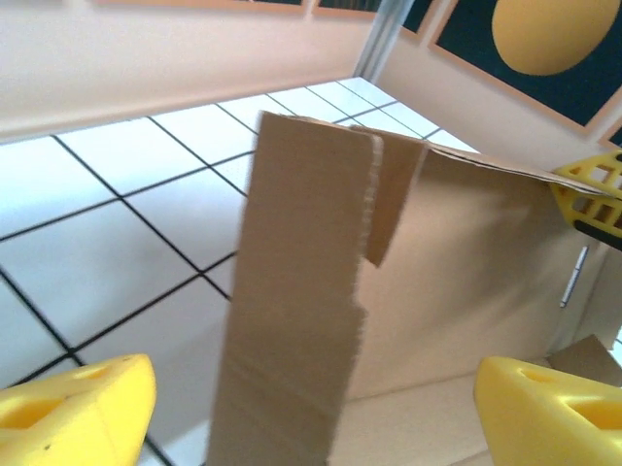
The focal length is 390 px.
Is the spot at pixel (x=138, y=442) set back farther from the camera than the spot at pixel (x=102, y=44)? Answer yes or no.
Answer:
No.
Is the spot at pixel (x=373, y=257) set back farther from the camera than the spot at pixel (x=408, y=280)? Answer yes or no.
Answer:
No.
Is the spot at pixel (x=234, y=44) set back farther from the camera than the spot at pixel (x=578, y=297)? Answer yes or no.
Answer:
Yes.
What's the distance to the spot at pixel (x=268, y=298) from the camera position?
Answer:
13.7 centimeters.
